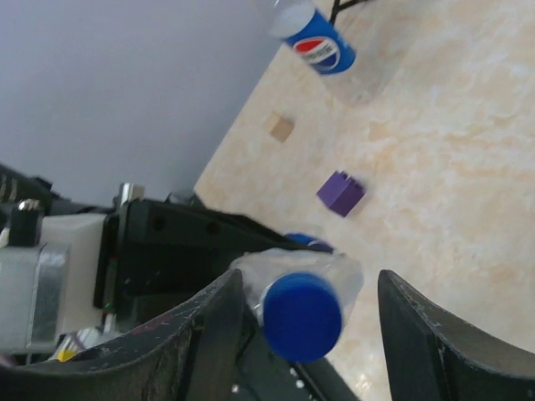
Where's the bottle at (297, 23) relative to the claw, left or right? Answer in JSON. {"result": "left"}
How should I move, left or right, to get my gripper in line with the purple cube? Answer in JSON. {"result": "right"}
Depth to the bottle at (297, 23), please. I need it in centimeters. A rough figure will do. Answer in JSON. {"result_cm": 41}
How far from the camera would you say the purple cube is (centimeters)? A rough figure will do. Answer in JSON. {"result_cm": 45}
